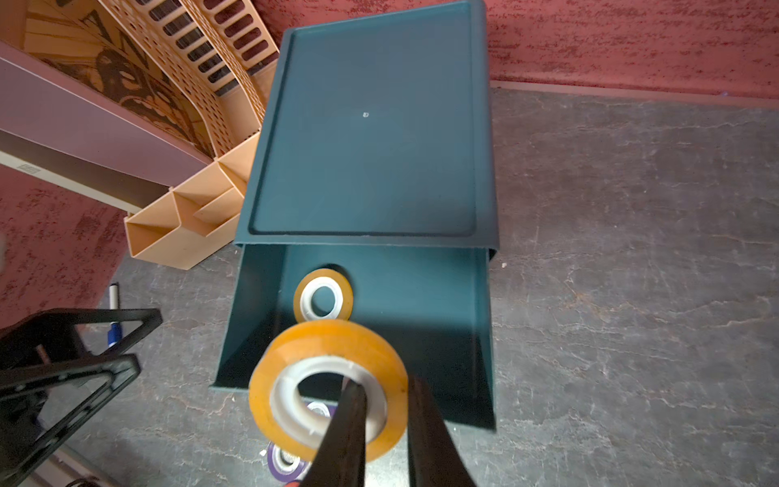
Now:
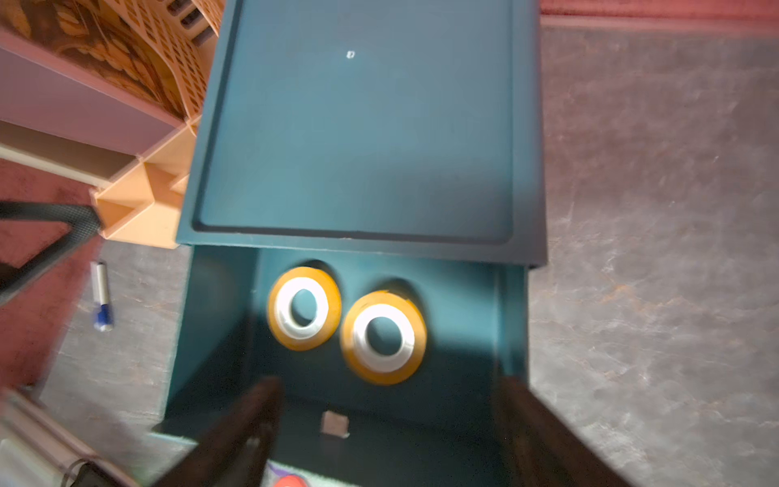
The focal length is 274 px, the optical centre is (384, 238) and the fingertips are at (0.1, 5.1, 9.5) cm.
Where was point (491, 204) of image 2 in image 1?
[462, 210]
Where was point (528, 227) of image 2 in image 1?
[487, 223]
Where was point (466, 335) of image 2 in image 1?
[452, 319]
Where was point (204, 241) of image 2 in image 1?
[257, 241]
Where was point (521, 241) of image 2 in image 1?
[483, 233]
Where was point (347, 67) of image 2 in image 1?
[361, 121]
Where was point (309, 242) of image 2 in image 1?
[338, 239]
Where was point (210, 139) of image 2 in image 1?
[262, 169]
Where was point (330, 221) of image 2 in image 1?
[350, 225]
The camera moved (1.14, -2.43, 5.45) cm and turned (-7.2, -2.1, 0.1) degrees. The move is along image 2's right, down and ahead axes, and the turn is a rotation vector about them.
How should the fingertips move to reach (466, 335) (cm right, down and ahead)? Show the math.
Same point in image 1: (452, 319)
Lens distortion: small
With the camera's turn undone = (452, 319) rotated by (7.2, 2.1, -0.1) degrees = (461, 283)
Shift in y = 283 − 335 = -52 px
Pixels from centre = 283 − 238 = 45 px
Depth = (focal length × move down − pixels from centre × move ahead) ÷ shift = (274 × (-2.43) − 45 × 5.45) ÷ (-52) = (-665.82 − 245.25) ÷ (-52) = -911.07 ÷ (-52) = 17.5 cm
Right of the camera ≈ 5.3 cm
Down from the camera ≈ 5.8 cm
Offset = (right, down, depth) − fingertips = (5.3, 5.8, 17.5) − (0.1, 5.1, 9.5) = (5.2, 0.7, 8.0) cm
If I closed now, would that point be between the fingertips? no
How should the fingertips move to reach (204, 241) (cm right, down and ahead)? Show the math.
Same point in image 1: (257, 241)
Lens distortion: small
With the camera's turn undone = (257, 241) rotated by (7.2, 2.1, -0.1) degrees = (268, 207)
Shift in x = 268 − 204 = 64 px
Pixels from centre = 268 − 384 = -116 px
Depth = (focal length × move right − pixels from centre × move ahead) ÷ shift = (274 × 1.14 − (-116) × 5.45) ÷ 64 = (312.36 − (-632.2)) ÷ 64 = 944.56 ÷ 64 = 14.8 cm
Right of the camera = (x − centre x) × depth ÷ focal length = (204 − 384) × 14.8 ÷ 274 = -9.7 cm
Down from the camera = (y − centre y) × depth ÷ focal length = (241 − 238) × 14.8 ÷ 274 = 0.2 cm
Offset = (right, down, depth) − fingertips = (-9.7, 0.2, 14.8) − (0.1, 5.1, 9.5) = (-9.8, -4.9, 5.3) cm
If I closed now, would that point be between the fingertips? no
